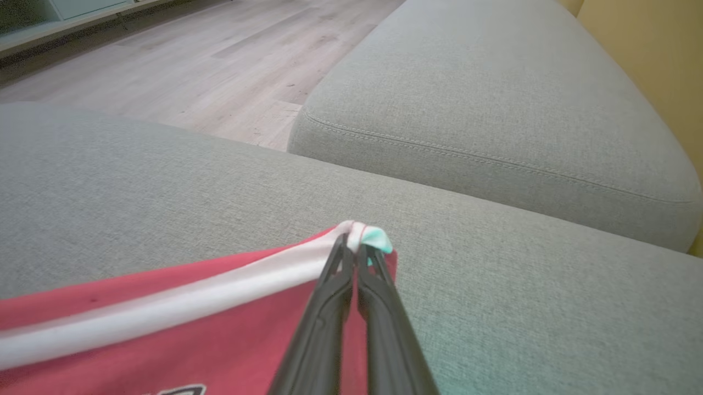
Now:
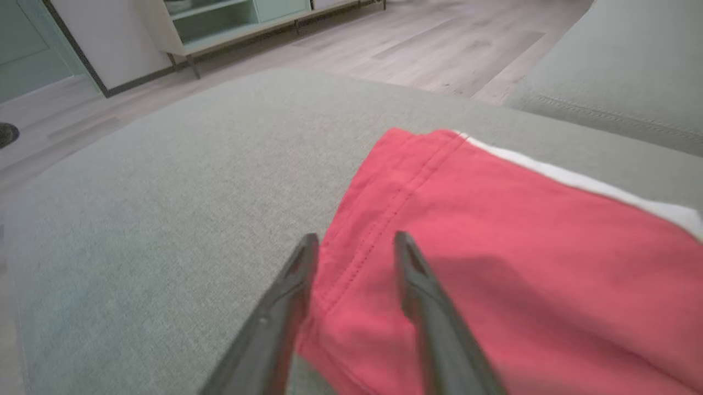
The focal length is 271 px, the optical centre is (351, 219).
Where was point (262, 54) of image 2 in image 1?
[76, 58]
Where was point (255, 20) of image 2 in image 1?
[54, 17]
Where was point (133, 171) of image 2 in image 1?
out of view
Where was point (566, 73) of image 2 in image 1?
[337, 89]
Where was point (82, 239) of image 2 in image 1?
out of view
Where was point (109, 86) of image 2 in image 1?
out of view
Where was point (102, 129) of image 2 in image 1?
out of view
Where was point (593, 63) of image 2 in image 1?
[364, 76]
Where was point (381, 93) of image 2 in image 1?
[72, 150]
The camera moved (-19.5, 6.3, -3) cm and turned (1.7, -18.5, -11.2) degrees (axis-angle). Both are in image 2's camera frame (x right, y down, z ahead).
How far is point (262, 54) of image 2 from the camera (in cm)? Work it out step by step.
Same point in image 1: (76, 58)
Lens distortion: too large to triangulate
Estimated depth ≈ 186.1 cm
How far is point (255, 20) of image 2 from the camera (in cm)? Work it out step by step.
Same point in image 1: (54, 17)
Lens distortion: too large to triangulate
Estimated depth ≈ 175.3 cm
